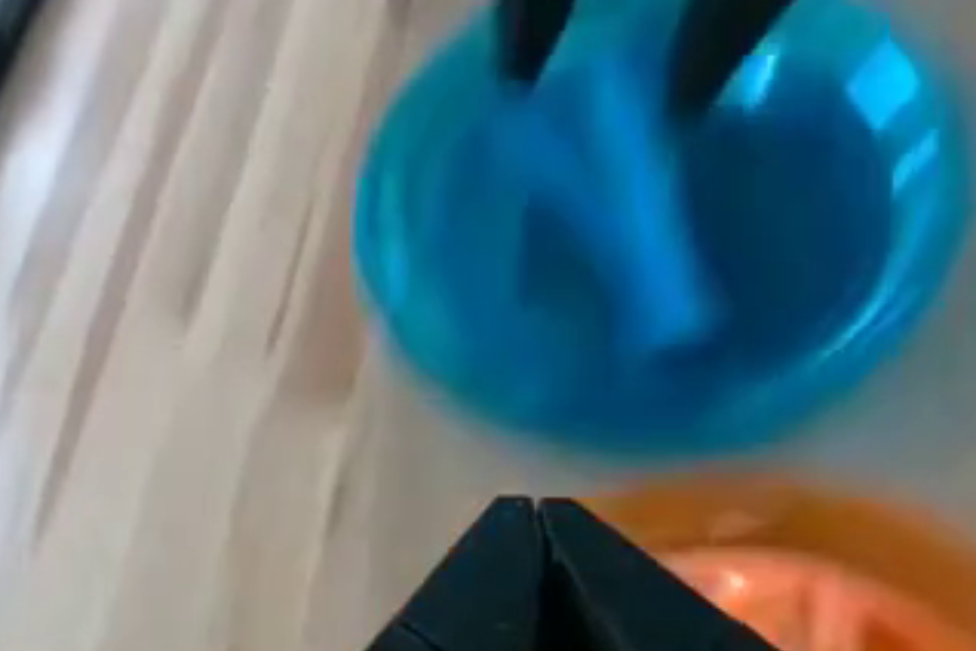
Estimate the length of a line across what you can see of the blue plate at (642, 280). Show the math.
Actual span ≈ 16.0 cm
Edge pixels: (365, 169), (954, 255)
Span in the image = √((954 - 365)² + (255 - 169)²) = 595 px
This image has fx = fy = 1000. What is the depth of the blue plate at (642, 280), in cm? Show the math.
Depth = focal length · actual span / span in the image = 1000 · 16.0 / 595 = 26.9 cm
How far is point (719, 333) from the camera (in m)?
0.26
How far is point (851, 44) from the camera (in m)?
0.29
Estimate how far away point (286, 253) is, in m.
0.50
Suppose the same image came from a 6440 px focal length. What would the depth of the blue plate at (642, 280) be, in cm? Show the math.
Depth = focal length · actual span / span in the image = 6440 · 16.0 / 595 = 173.2 cm
